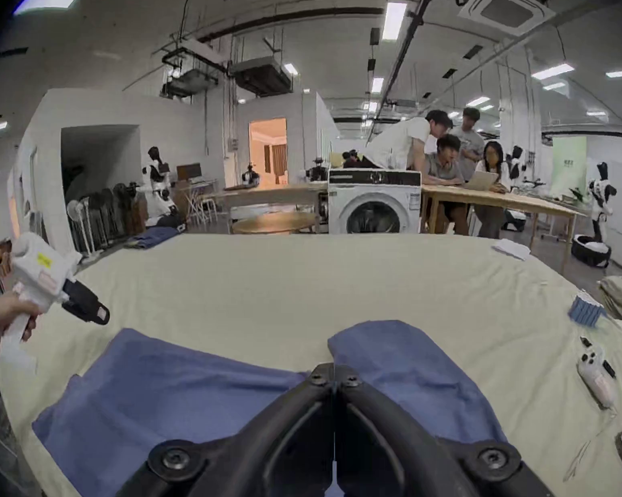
From the viewpoint of this photo, the surface at (226, 294) is 0.52 meters away.
Of the surface at (440, 93) and the surface at (321, 349), the one farther from the camera is the surface at (440, 93).
The surface at (198, 210) sits 4.34 meters from the camera.
The camera sees the surface at (155, 362) at a depth of 0.30 meters.
